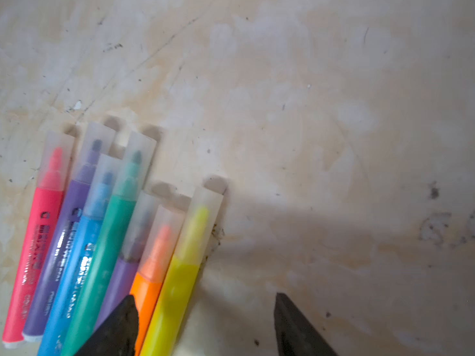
### How far must the jaws travel forward to reach the level of the yellow pen located at [178, 292]?
1.5 centimeters.

### How much do the fingers need to go left or right to get in line with the orange pen located at [146, 292]?
Left by 3.2 centimeters.

### Find the left/right offset of the yellow pen located at [178, 292] relative to the tips of the gripper.
Left by 1.4 centimeters.

### Determine the axial distance between the fingertips and the orange pen located at [146, 292].
1.6 centimeters.

